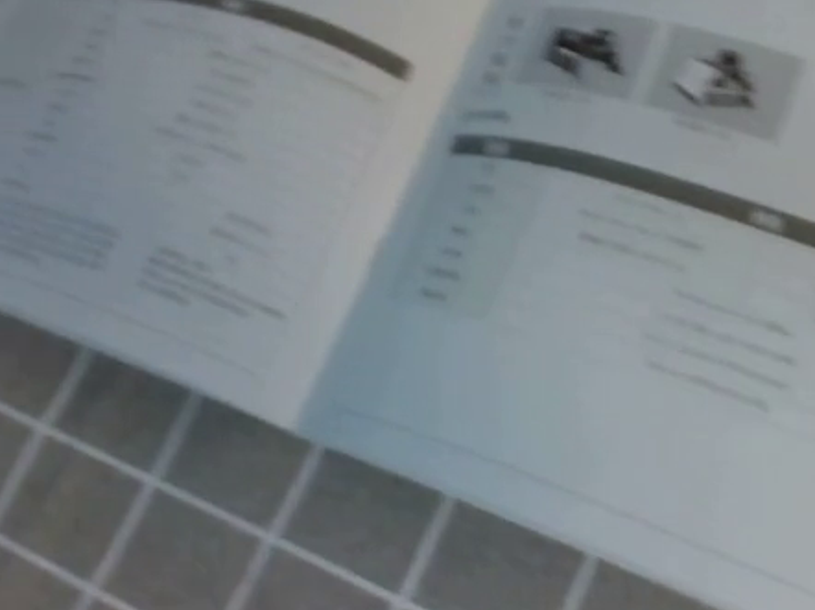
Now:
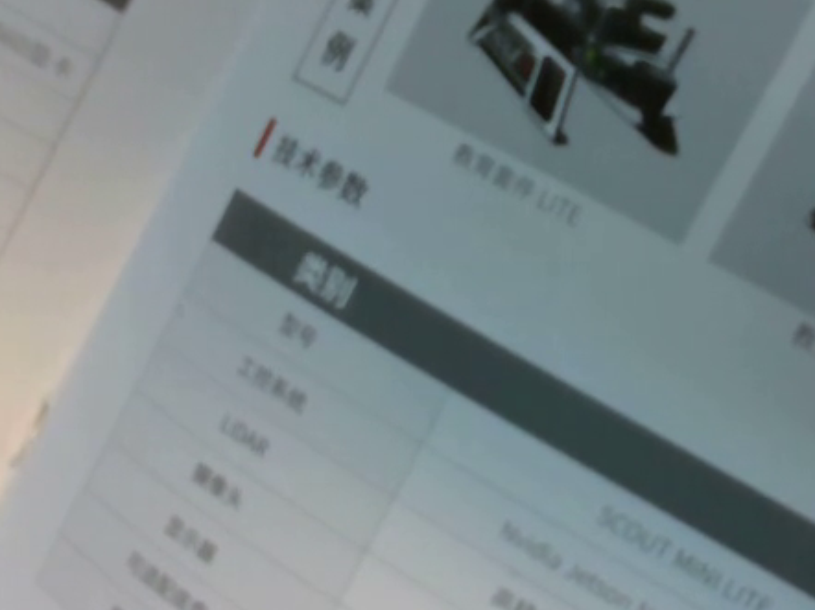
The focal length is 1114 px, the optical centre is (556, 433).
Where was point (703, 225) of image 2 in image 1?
[636, 96]
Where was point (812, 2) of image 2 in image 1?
[658, 21]
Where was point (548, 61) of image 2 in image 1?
[571, 56]
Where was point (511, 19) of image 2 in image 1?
[555, 48]
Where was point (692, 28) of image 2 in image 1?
[621, 37]
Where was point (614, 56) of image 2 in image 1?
[594, 49]
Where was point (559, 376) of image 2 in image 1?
[592, 154]
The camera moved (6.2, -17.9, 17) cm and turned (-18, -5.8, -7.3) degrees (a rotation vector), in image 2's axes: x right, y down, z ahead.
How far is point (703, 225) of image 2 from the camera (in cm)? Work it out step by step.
Same point in image 1: (636, 96)
Lens distortion: small
Without the rotation = (636, 96) rotated by (18, 5.8, 7.3) degrees = (850, -327)
Shift in y = -327 − 225 = -552 px
Pixels from centre = -327 − 433 = -760 px
Depth = (focal length × move down − pixels from centre × move ahead) ÷ shift = (1114 × (-17.9) − (-760) × 17) ÷ (-552) = (-19940.6 − (-12920)) ÷ (-552) = -7020.6 ÷ (-552) = 12.7 cm
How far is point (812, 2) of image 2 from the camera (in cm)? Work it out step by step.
Same point in image 1: (658, 21)
Lens distortion: small
Without the rotation = (658, 21) rotated by (18, 5.8, 7.3) degrees = (894, -430)
Shift in y = -430 − 2 = -432 px
Pixels from centre = -430 − 433 = -863 px
Depth = (focal length × move down − pixels from centre × move ahead) ÷ shift = (1114 × (-17.9) − (-863) × 17) ÷ (-432) = (-19940.6 − (-14671)) ÷ (-432) = -5269.6 ÷ (-432) = 12.2 cm
